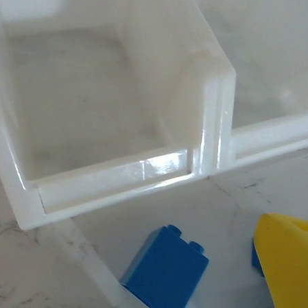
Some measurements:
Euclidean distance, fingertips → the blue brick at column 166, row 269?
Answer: I estimate 2.7 in.
